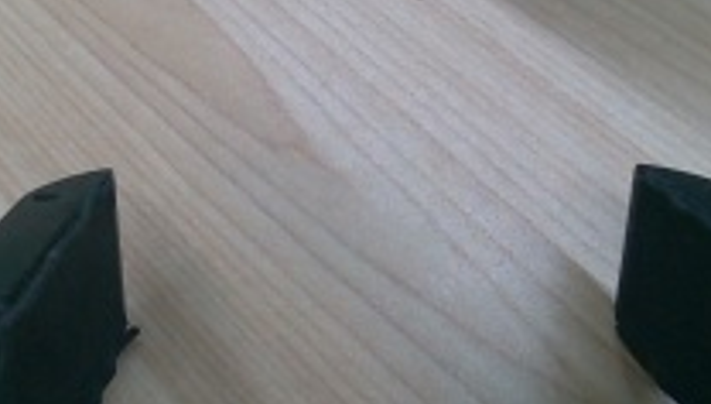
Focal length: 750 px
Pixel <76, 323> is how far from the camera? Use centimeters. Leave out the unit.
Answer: 7.4
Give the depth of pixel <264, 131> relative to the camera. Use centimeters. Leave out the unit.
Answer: 11.8
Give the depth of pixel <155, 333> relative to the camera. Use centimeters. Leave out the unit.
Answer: 10.3
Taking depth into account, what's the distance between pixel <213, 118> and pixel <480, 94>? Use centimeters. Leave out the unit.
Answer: 4.4
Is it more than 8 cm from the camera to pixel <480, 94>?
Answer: yes
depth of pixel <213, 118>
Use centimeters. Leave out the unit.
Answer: 11.9
